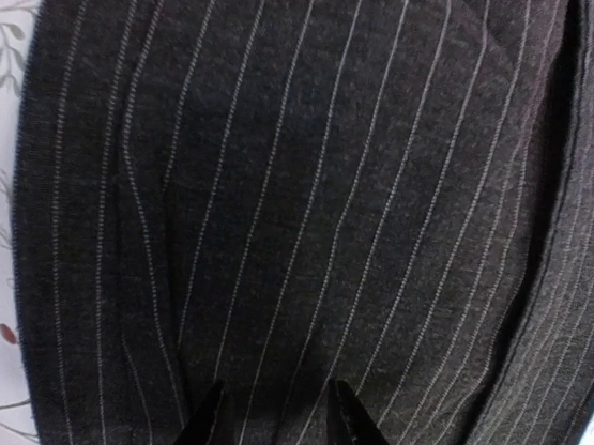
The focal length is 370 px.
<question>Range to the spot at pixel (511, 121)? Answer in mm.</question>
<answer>92 mm from the camera.</answer>
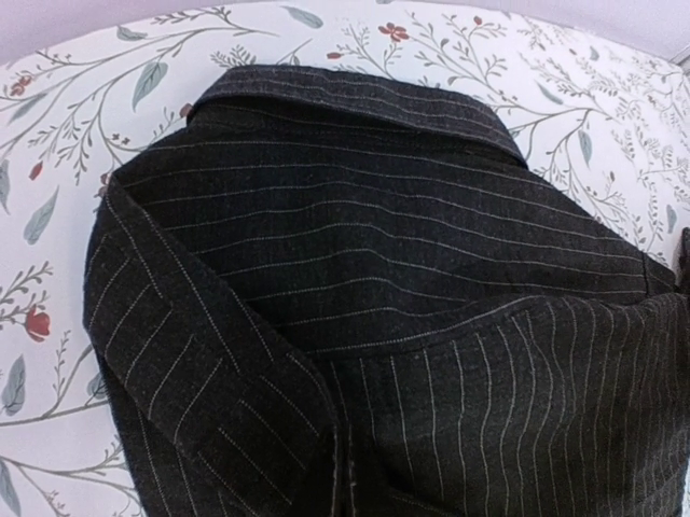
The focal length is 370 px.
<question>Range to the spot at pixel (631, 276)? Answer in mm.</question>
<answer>189 mm from the camera.</answer>
